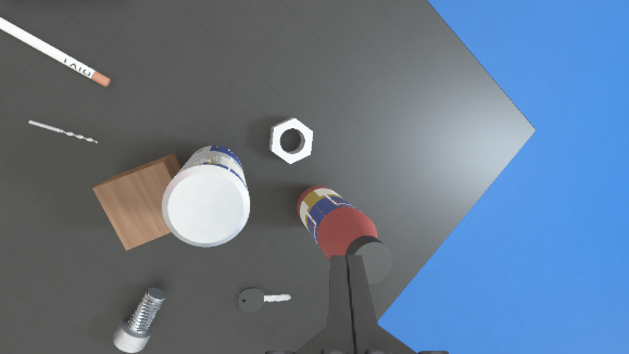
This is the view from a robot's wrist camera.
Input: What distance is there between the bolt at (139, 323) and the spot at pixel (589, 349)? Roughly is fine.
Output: About 191 cm
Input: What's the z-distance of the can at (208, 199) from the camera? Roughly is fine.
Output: About 21 cm
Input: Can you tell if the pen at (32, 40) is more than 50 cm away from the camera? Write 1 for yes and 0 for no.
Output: 0
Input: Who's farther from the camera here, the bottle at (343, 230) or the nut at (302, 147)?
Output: The nut
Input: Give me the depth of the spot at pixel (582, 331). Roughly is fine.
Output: About 148 cm
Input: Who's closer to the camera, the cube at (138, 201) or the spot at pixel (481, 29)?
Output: The cube at (138, 201)
